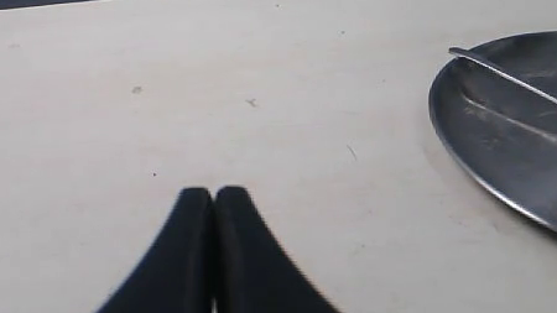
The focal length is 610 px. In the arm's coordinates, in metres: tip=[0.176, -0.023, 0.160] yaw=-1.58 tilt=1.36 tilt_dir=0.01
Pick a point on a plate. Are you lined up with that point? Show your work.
Plate: pixel (505, 137)
Spot straight below the gripper: below the picture
Gap right in the picture: about 0.195 m
Gap up in the picture: about 0.249 m
Picture right, in the arm's axes = (cos(yaw), sin(yaw)) = (cos(-1.58), sin(-1.58)) = (-0.009, -1.000)
Picture up, in the arm's axes = (-sin(yaw), cos(yaw)) = (1.000, -0.009)
Move = gap right * picture right + gap up * picture up = 0.195 * (-0.009, -1.000) + 0.249 * (1.000, -0.009) = (0.247, -0.197) m
Goal = tip + move = (0.176, -0.023) + (0.247, -0.197) = (0.423, -0.220) m
Distance to move = sqrt(0.247^2 + (-0.197)^2) = 0.316 m
Lined up (within 0.02 m)? 0.316 >= 0.02, so no
